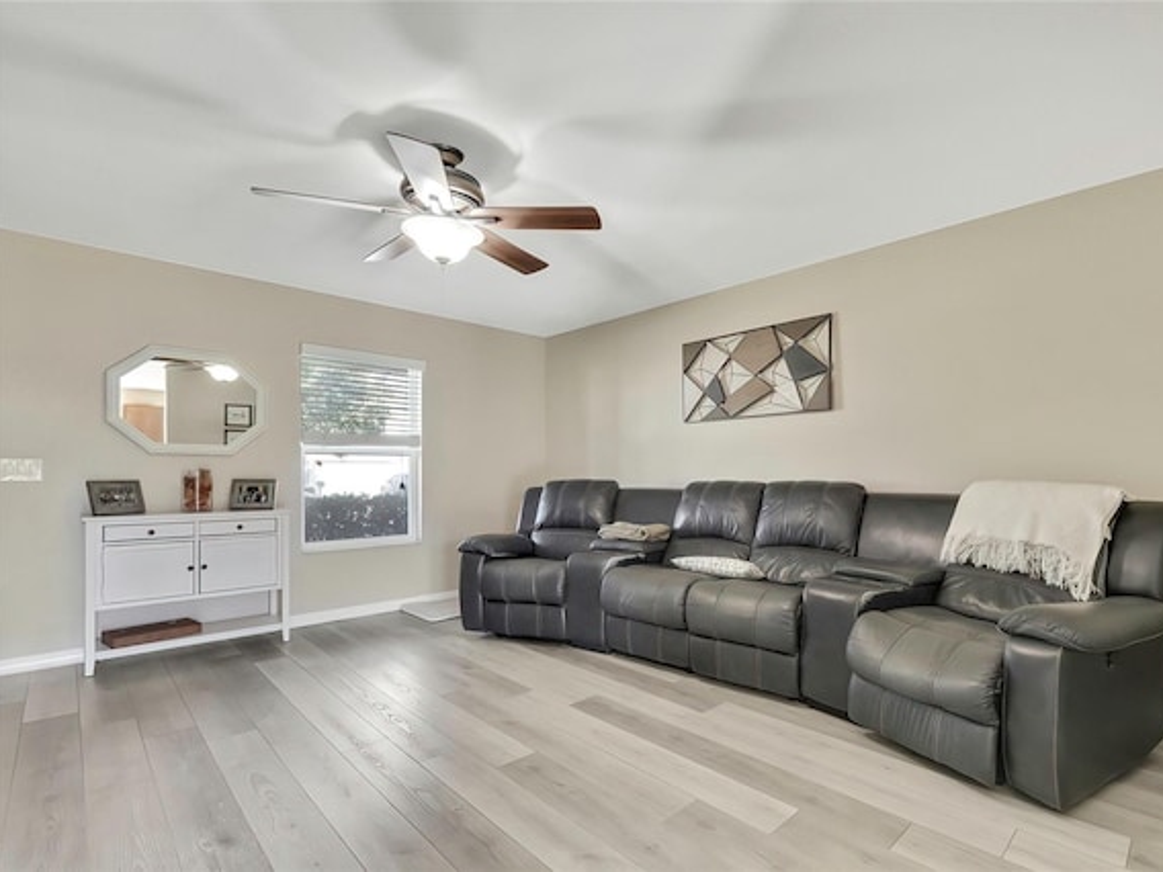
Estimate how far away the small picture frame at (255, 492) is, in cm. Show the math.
Opposite edges: (229, 494), (275, 494)
Physical span ≈ 31.2 cm
Span in pixels = 275 - 229 = 46 px
Focal length ≈ 620 px
Distance from the camera = focal length · physical span / span in pixels = 620 · 31.2 / 46 = 420.5 cm
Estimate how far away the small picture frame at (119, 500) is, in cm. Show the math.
Opposite edges: (88, 499), (144, 498)
Physical span ≈ 32.8 cm
Span in pixels = √((144 - 88)² + (499 - 498)²) = 56 px
Distance from the camera = focal length · physical span / span in pixels = 620 · 32.8 / 56 = 363.1 cm
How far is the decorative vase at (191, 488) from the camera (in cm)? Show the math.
Opposite edges: (190, 470), (190, 512)
Physical span ≈ 26.3 cm
Span in pixels = 512 - 470 = 42 px
Distance from the camera = focal length · physical span / span in pixels = 620 · 26.3 / 42 = 388.2 cm
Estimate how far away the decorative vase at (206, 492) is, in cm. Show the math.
Opposite edges: (205, 468), (205, 511)
Physical span ≈ 28.0 cm
Span in pixels = 511 - 468 = 43 px
Distance from the camera = focal length · physical span / span in pixels = 620 · 28.0 / 43 = 403.7 cm
